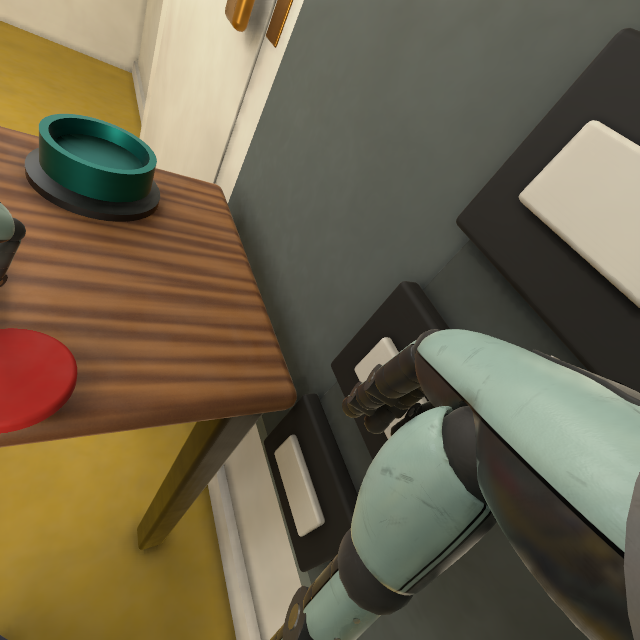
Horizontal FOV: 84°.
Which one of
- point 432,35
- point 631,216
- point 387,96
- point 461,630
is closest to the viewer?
point 631,216

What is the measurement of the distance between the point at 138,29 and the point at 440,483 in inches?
140.38

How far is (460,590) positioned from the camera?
0.980ft

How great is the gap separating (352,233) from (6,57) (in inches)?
112.24

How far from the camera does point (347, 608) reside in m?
0.10

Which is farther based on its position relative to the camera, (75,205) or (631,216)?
(75,205)

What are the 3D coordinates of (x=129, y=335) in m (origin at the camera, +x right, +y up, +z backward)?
(-0.213, -0.017, -0.397)

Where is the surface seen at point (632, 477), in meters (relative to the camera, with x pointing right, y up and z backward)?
(0.044, -0.022, -0.050)

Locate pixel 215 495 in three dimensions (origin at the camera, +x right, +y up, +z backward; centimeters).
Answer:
(-30.1, -50.6, -102.1)

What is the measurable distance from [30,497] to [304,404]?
0.86m

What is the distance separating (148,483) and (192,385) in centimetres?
80.0

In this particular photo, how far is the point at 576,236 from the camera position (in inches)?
8.32

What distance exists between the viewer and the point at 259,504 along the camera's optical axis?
86.6 centimetres

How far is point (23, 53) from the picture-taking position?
7.155 ft

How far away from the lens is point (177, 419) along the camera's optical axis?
37.4 cm

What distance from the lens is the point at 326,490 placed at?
0.41m

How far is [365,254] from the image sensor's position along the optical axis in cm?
41.9

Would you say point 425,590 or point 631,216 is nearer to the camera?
point 631,216

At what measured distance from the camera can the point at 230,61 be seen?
2.654ft

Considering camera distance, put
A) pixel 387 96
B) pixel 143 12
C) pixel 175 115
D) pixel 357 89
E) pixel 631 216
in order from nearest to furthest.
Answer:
pixel 631 216 < pixel 387 96 < pixel 357 89 < pixel 175 115 < pixel 143 12

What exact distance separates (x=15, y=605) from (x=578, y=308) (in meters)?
1.13

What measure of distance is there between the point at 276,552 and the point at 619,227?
86.7 cm

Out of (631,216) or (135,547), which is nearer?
(631,216)
